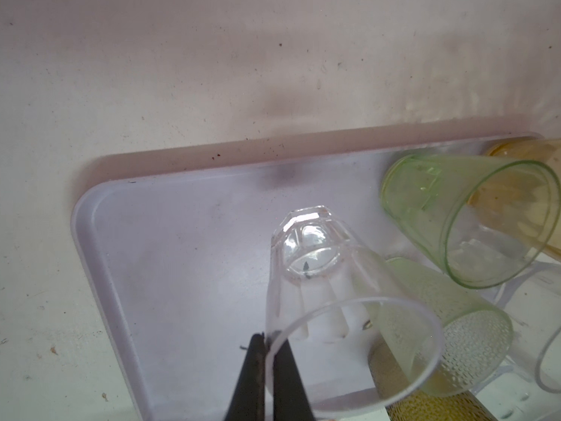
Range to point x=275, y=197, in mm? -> approx. 192 mm
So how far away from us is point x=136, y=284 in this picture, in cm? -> approx. 19.1 cm
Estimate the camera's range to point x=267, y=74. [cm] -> approx. 16.4 cm
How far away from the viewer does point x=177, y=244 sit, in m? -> approx. 0.187 m
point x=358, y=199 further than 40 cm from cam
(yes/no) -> no
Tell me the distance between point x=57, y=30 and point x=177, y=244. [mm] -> approx. 138 mm
